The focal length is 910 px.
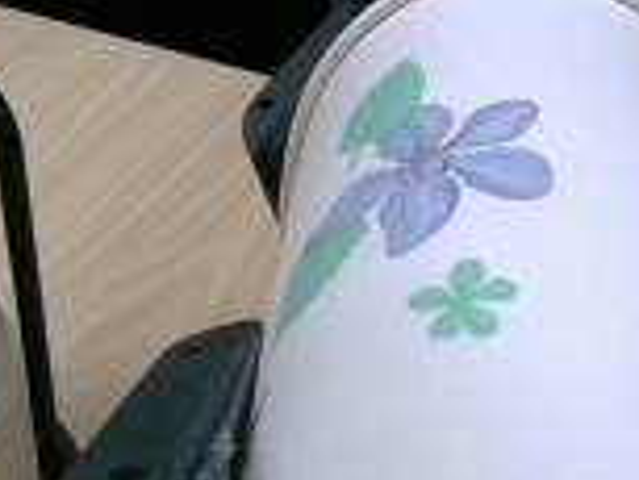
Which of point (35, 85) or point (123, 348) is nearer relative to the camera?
point (123, 348)

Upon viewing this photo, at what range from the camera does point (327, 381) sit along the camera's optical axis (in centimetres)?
7.2

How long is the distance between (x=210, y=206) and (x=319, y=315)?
1.159ft

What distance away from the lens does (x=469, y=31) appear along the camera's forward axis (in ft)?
0.324

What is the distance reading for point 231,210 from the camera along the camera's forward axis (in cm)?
42.6

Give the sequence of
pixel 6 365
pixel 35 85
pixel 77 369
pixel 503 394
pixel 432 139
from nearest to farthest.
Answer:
pixel 503 394 < pixel 432 139 < pixel 6 365 < pixel 77 369 < pixel 35 85

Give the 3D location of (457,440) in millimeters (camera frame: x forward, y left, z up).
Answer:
(61, -10, -14)

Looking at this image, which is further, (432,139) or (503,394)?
(432,139)

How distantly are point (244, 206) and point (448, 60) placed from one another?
1.113ft

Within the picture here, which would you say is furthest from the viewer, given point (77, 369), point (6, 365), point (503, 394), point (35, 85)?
point (35, 85)

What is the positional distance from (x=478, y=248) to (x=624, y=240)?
13 millimetres

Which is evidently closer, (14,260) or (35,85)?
(14,260)

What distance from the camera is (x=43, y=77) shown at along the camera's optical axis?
0.520 meters

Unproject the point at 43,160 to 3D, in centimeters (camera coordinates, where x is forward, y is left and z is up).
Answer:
(44.5, 12.6, 3.6)

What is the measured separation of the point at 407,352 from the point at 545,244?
0.015 meters

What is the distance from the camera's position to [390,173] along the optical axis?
0.087 metres

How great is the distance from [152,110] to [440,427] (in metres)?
0.457

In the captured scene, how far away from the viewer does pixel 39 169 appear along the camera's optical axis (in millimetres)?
439

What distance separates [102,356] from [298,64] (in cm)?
19.8

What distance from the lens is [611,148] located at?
8.4 cm

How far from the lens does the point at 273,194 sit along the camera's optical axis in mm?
158

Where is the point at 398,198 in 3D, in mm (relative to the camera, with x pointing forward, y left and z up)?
(83, -7, 4)

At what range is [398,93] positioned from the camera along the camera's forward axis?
0.096 meters
